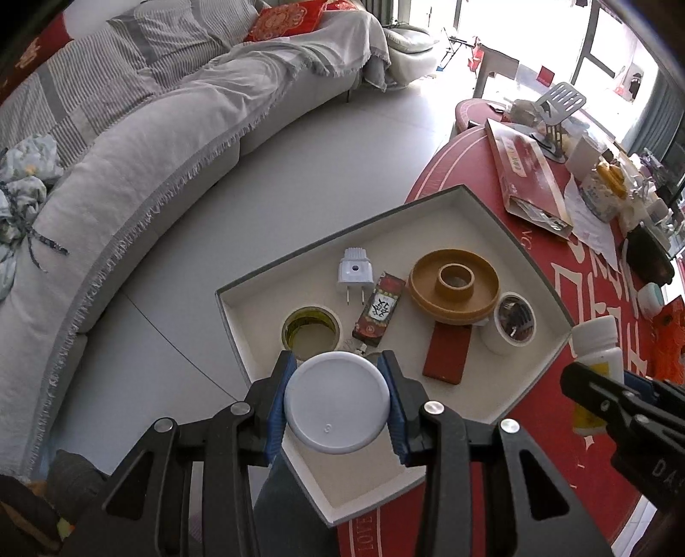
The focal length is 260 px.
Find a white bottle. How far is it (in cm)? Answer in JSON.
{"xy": [338, 405], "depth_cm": 8.6}
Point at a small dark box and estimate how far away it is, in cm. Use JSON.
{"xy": [379, 310], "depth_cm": 21.7}
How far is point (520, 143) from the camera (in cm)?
35.1
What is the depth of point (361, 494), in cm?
16.1
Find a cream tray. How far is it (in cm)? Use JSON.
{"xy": [505, 239], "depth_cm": 23.8}
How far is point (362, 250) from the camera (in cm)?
24.1
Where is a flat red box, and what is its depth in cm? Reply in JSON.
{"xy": [448, 353], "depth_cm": 20.0}
